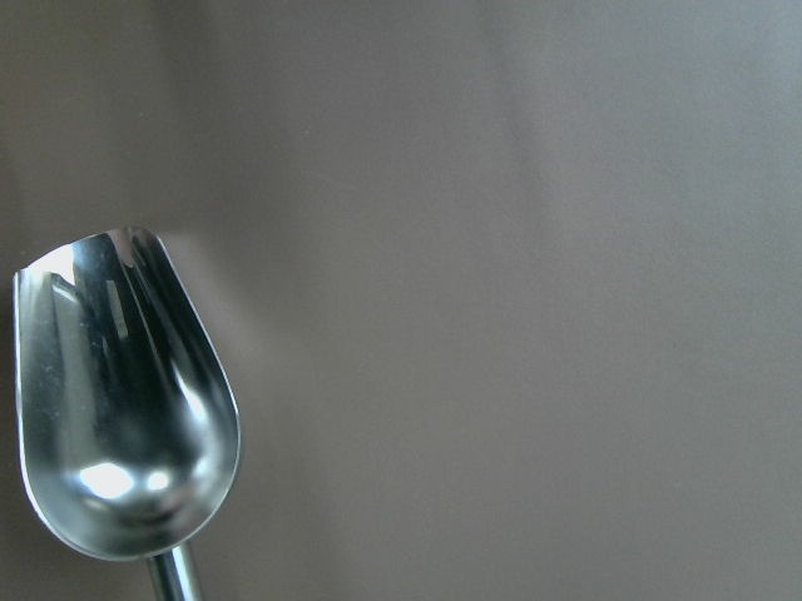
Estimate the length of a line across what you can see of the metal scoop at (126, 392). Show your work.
Physical size ≈ 14.9 cm
Edges: (116, 230), (137, 558)
Apparent size = sqrt((137 - 116)^2 + (558 - 230)^2) = 329 px
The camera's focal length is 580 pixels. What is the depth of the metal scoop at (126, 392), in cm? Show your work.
Depth = focal length * physical size / apparent size = 580 * 14.9 / 329 = 26.3 cm
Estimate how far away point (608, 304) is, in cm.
29.0
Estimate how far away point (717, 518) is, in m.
0.299
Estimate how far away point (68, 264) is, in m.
0.269
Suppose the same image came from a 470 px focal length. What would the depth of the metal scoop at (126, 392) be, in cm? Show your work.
Depth = focal length * physical size / apparent size = 470 * 14.9 / 329 = 21.3 cm
